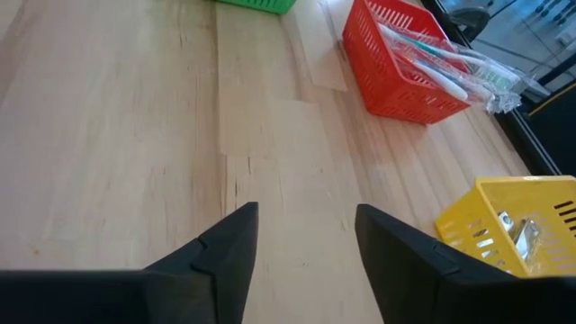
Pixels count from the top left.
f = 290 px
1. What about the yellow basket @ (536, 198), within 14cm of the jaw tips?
no
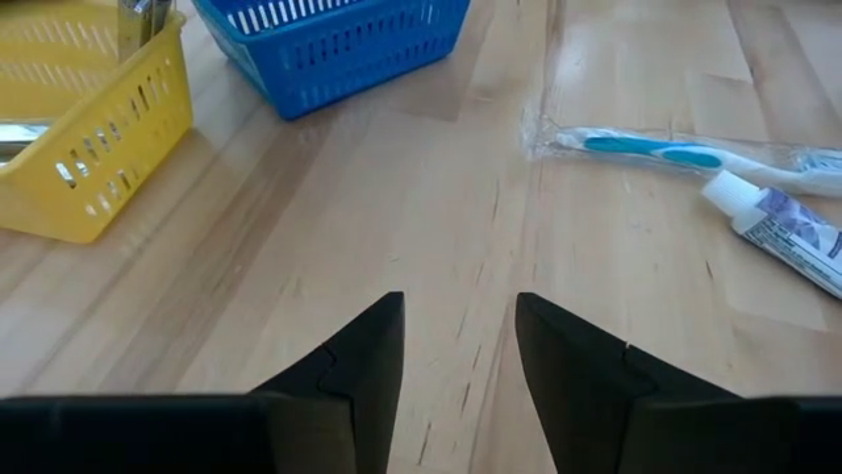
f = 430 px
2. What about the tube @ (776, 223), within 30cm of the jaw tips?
yes
